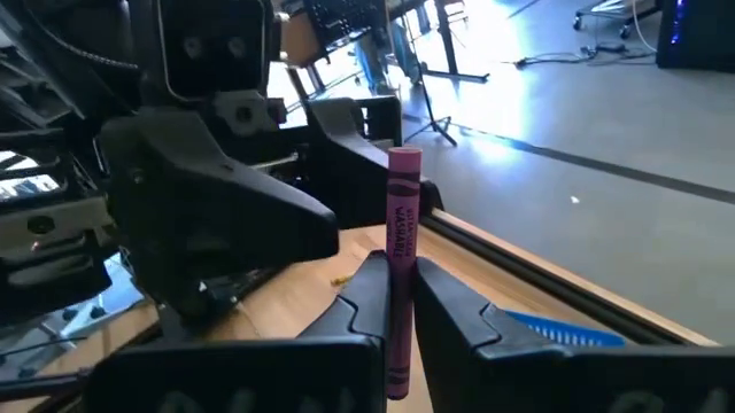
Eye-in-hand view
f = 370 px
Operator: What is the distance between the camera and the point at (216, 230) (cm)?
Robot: 11.5 cm
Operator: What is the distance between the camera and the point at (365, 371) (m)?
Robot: 0.036 m
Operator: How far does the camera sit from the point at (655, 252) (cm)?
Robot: 142.1 cm
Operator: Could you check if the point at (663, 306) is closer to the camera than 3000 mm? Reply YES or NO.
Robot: YES
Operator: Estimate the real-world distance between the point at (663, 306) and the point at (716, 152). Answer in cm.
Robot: 96.5 cm
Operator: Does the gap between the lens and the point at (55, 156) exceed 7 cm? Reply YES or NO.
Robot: YES
